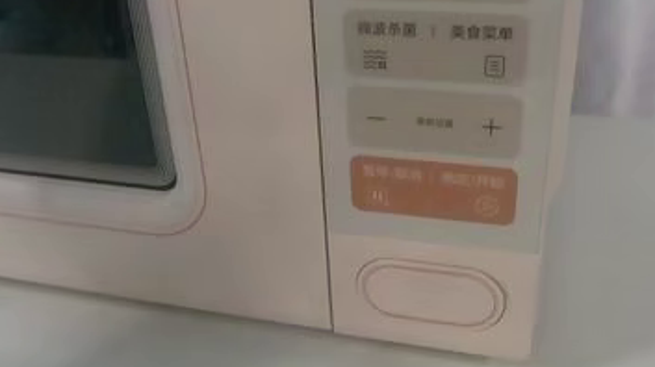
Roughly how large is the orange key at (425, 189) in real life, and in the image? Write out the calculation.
Actual size ≈ 5.8 cm
Edges: (352, 182), (516, 198)
Size in the image = √((516 − 352)² + (198 − 182)²) = 165 px
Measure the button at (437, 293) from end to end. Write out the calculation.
Actual size ≈ 5.7 cm
Edges: (358, 285), (505, 301)
Size in the image = √((505 − 358)² + (301 − 285)²) = 148 px
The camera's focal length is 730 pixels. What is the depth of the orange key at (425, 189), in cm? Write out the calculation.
Distance from the camera = focal length × actual size / size in the image = 730 × 5.8 / 165 = 25.7 cm
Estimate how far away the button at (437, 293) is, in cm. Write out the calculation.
Distance from the camera = focal length × actual size / size in the image = 730 × 5.7 / 148 = 28.1 cm
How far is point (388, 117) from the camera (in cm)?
24.8
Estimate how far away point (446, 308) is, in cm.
28.0
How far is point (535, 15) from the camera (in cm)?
21.8
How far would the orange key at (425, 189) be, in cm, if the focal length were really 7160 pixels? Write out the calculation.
Distance from the camera = focal length × actual size / size in the image = 7160 × 5.8 / 165 = 251.7 cm
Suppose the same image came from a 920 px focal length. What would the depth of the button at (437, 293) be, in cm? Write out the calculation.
Distance from the camera = focal length × actual size / size in the image = 920 × 5.7 / 148 = 35.4 cm
